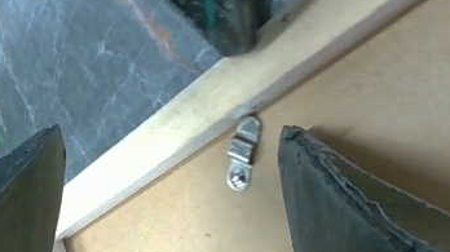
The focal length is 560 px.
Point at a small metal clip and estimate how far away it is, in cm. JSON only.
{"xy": [242, 145], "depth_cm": 16.4}
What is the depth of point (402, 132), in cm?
13.3
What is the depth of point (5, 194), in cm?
9.8
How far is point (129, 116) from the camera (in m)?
0.218
